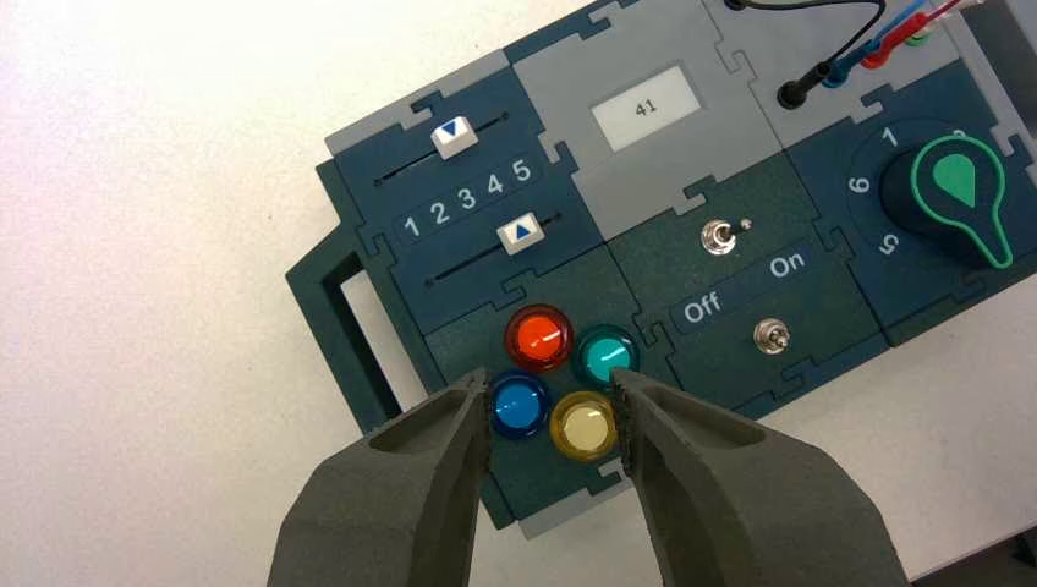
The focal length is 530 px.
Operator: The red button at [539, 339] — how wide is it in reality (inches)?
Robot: Roughly 1.3 in.
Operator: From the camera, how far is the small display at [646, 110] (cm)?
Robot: Roughly 26.2 cm.
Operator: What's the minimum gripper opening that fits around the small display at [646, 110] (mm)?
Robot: Roughly 25 mm.
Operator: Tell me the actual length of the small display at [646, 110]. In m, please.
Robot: Roughly 0.050 m.
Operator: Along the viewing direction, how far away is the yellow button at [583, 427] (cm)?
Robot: Roughly 24.7 cm.
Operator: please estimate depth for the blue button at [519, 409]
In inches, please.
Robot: Roughly 9.7 in.
